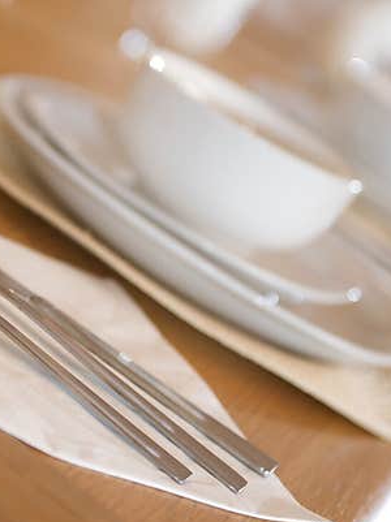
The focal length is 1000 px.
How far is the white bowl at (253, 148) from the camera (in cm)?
51.5
